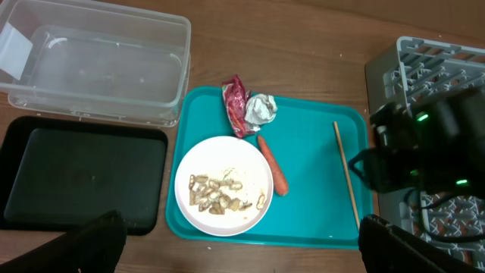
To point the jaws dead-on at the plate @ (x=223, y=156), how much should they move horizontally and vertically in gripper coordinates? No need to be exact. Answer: 41 millimetres left, 178 millimetres down
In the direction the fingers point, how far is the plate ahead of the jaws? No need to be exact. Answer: 354 millimetres
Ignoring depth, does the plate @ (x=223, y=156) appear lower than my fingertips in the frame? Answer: no
